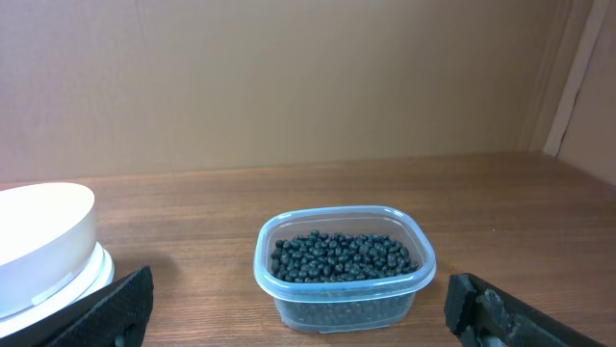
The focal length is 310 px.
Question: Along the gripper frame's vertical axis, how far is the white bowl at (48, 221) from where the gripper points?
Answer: 13.3 cm down

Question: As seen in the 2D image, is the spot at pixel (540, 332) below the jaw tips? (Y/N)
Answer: Y

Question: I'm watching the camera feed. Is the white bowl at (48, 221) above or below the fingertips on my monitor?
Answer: above

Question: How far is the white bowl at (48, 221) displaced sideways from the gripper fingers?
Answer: 30.5 cm left

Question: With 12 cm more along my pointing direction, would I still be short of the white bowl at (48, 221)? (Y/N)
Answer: Y

